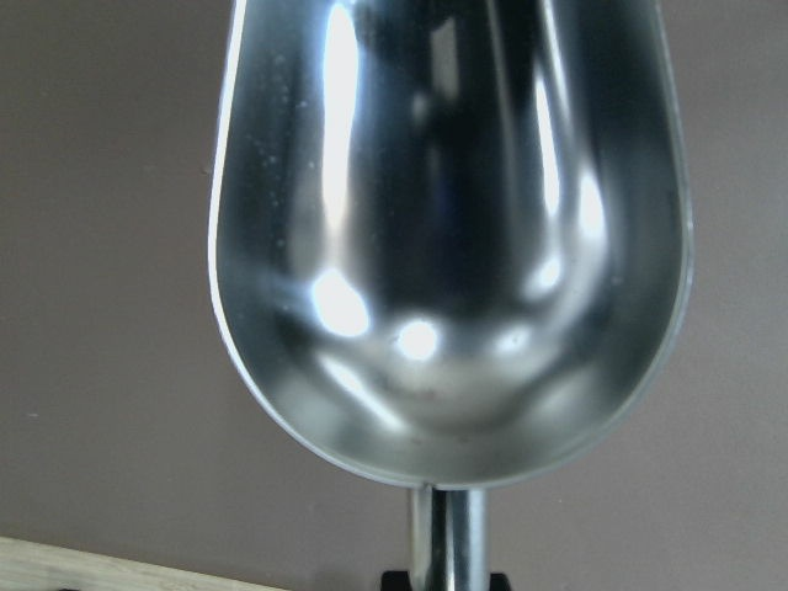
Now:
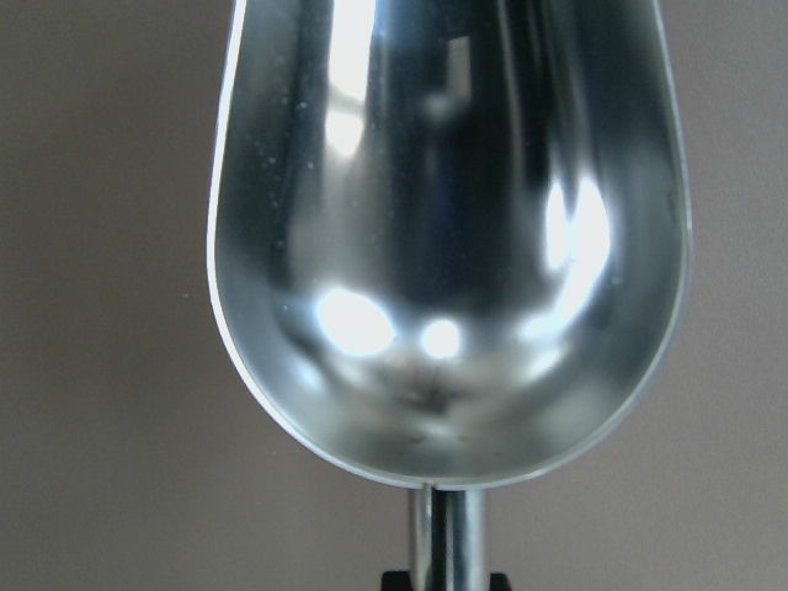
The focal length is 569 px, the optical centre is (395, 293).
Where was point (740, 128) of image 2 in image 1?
[755, 289]
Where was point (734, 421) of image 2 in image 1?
[725, 425]
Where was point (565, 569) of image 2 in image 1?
[628, 491]
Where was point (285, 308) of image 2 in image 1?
moved
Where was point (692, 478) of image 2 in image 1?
[700, 451]
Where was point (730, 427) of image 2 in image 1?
[722, 428]
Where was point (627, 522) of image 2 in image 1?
[664, 470]
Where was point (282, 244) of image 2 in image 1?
moved
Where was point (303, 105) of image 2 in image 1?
moved
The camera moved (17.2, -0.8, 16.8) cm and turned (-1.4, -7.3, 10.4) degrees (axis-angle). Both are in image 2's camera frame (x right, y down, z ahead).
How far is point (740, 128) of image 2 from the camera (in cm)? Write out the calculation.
Match in image 1: (755, 289)
Lens distortion: small
Without the rotation = (755, 289) rotated by (1.4, 7.3, -10.4) degrees = (858, 196)
Parallax in x = 858 - 740 = 118 px
Pixels from centre = 858 - 395 = 463 px
Depth = (focal length × move right - pixels from centre × move ahead) / parallax = (569 × 17.2 - 463 × 16.8) / 118 = (9786.8 - 7778.4) / 118 = 2008.4 / 118 = 17.0 cm
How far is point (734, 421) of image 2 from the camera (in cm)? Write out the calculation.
Match in image 1: (725, 425)
Lens distortion: small
Without the rotation = (725, 425) rotated by (1.4, 7.3, -10.4) degrees = (848, 348)
Parallax in x = 848 - 734 = 114 px
Pixels from centre = 848 - 395 = 453 px
Depth = (focal length × move right - pixels from centre × move ahead) / parallax = (569 × 17.2 - 453 × 16.8) / 114 = (9786.8 - 7610.4) / 114 = 2176.4 / 114 = 19.1 cm
